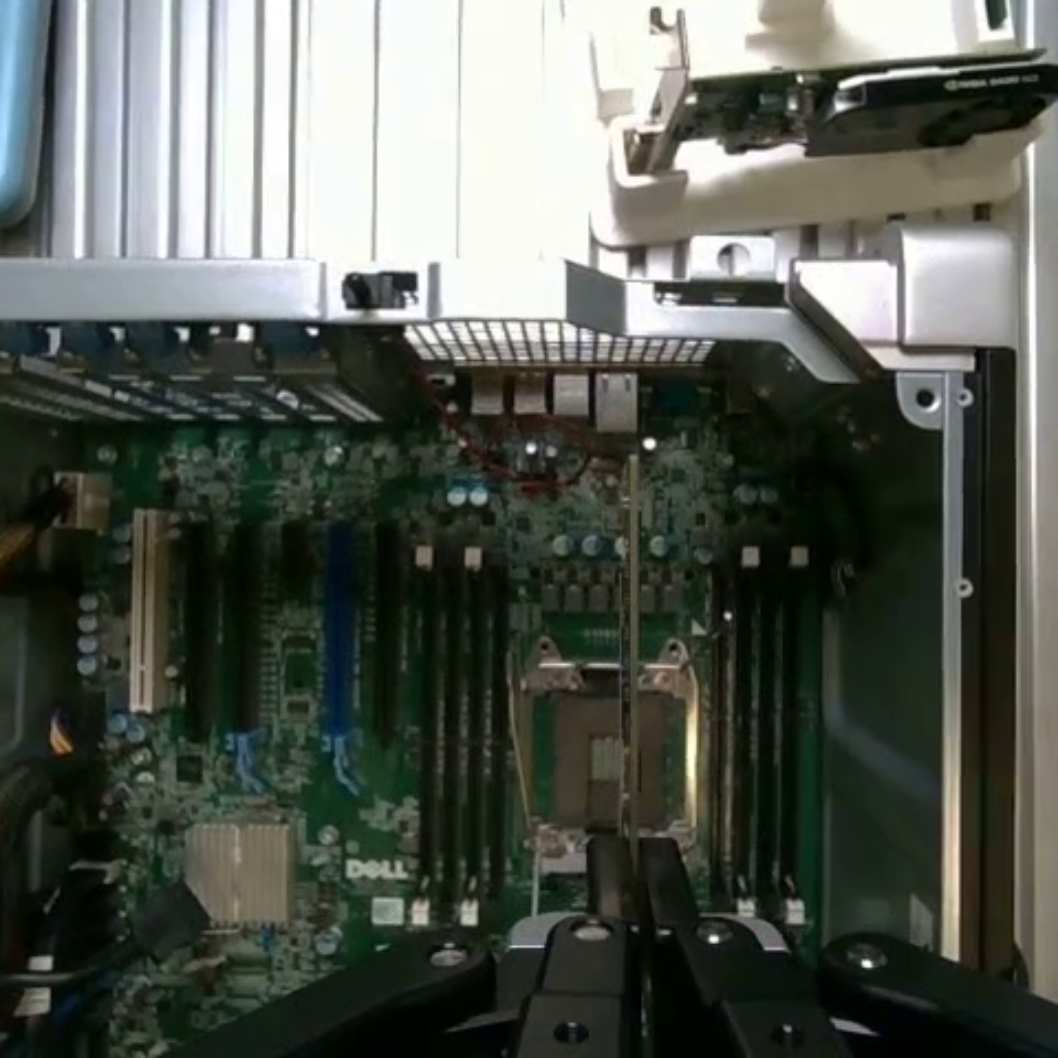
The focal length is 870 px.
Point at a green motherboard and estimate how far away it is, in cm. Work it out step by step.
Location: (362, 638)
Endpoints: (106, 746), (818, 685)
Size in the image = √((818 - 106)² + (746 - 685)²) = 715 px
Actual size ≈ 30.9 cm
Depth = focal length × actual size / size in the image = 870 × 30.9 / 715 = 37.6 cm
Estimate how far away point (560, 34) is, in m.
0.402
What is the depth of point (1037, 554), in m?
0.397
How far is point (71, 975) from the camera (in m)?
0.305
